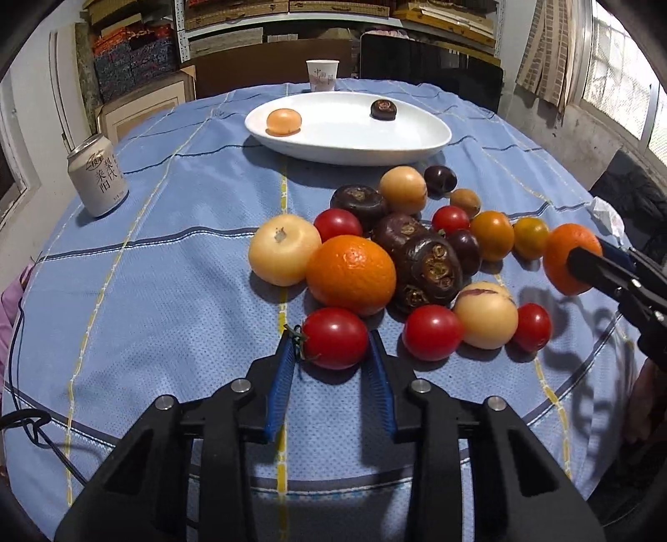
How far away from the viewer does the spot at (303, 414) sit? (Unit: centimetres) Roughly is fine.
11 centimeters
What's the distance to the spot at (354, 356) from the camera position? (Unit: centimetres) Roughly is fine.
11 centimeters
closer to camera: the spot at (328, 87) or the spot at (279, 131)?
the spot at (279, 131)
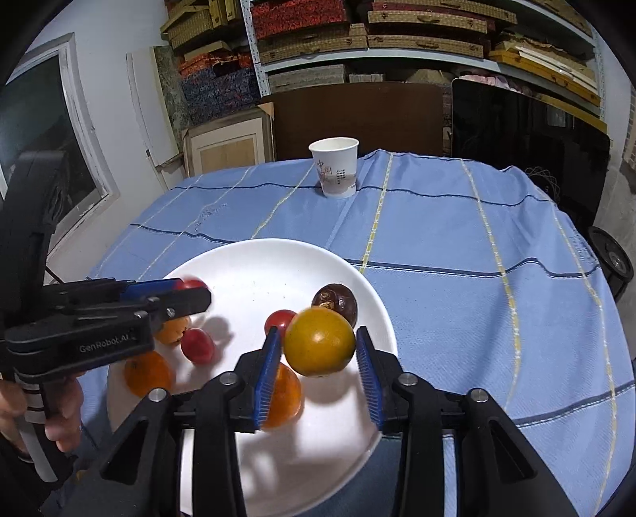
How far away from the viewer does the spot at (167, 225) sit? (Unit: centimetres) Roughly is fine.
41 centimeters
What's the distance to the spot at (355, 446) from the camera position? (Unit: centimetres) Roughly is fine.
11 centimeters
closer to camera: the spot at (388, 189) or the spot at (388, 476)?
the spot at (388, 476)
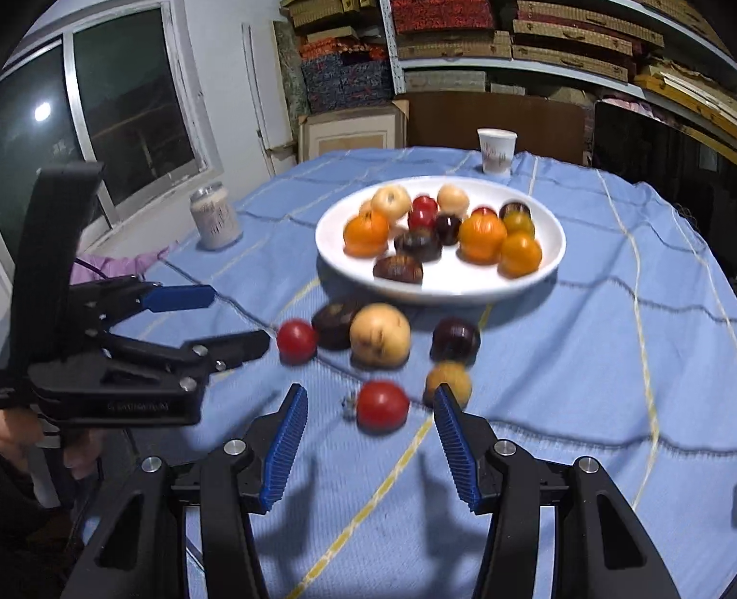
How far away from the viewer does the spot at (428, 96) sit? (Unit: centimetres) Roughly is fine.
115 centimeters
What's the distance to the spot at (417, 228) from the camera position? (Unit: centimetres) Roughly is fine.
28 centimeters
closer to camera: the spot at (590, 249) or the spot at (489, 178)?
the spot at (590, 249)
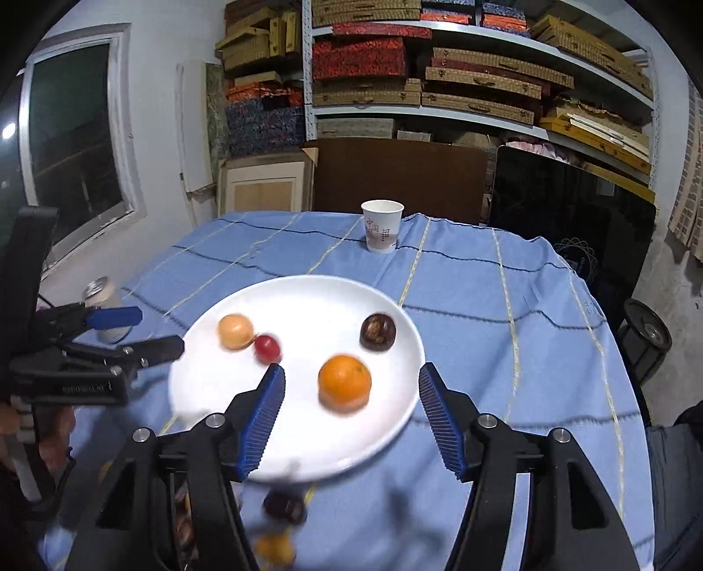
How far away from the viewer does the spot at (342, 527) sit? (Unit: centimetres) Roughly is fine.
15 centimeters
What's the distance to the spot at (382, 125) from the camera position? (Unit: centimetres) Roughly is fine.
111 centimeters
closer to camera: the spot at (159, 278) or the spot at (170, 243)?
the spot at (159, 278)
